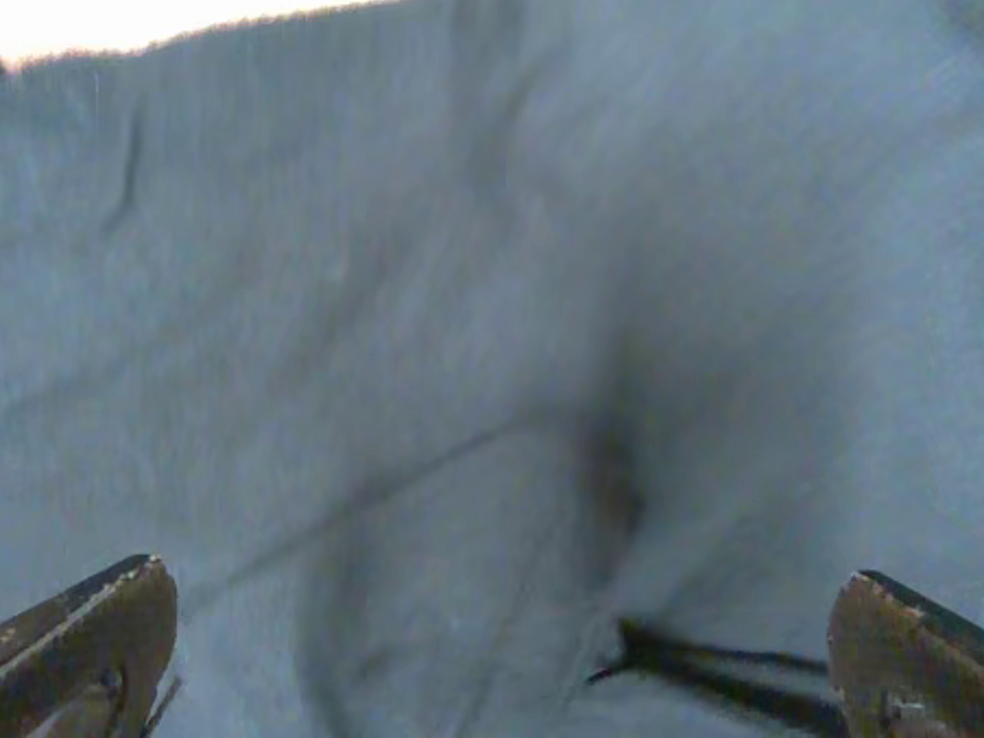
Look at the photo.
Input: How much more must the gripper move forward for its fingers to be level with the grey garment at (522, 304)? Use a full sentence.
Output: In the pointing direction, the distance still to close between the jaws and the grey garment at (522, 304) is 4.5 in.
